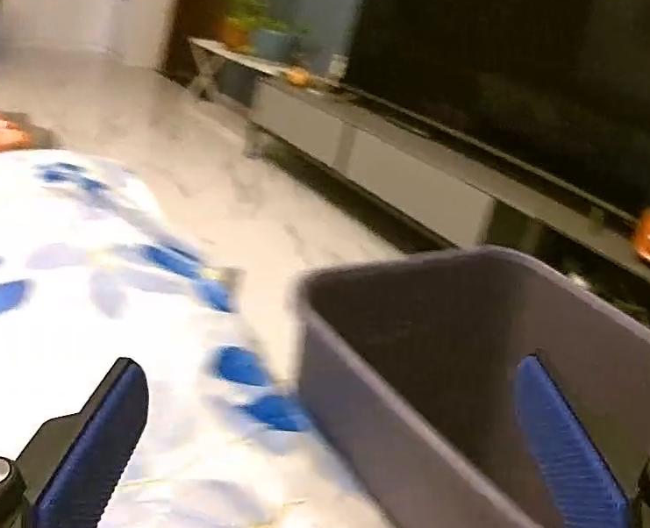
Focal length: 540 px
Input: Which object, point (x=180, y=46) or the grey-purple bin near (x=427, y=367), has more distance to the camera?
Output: point (x=180, y=46)
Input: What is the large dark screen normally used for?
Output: Watching shows and videos
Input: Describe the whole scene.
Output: A gripper with two blue-padded fingers is held over a white cloth with blue and pale leaf-like patterns, next to an empty-looking grey bin. Behind them is a room with a pale marbled floor, a long low cabinet and a large dark screen. Some greenery and a few orange objects can be seen further back.
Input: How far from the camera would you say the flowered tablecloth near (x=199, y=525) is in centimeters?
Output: 17.9
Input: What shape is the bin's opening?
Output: Rectangular with rounded corners
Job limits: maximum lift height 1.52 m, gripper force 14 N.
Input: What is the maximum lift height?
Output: The maximum lift height is 1.52 m.
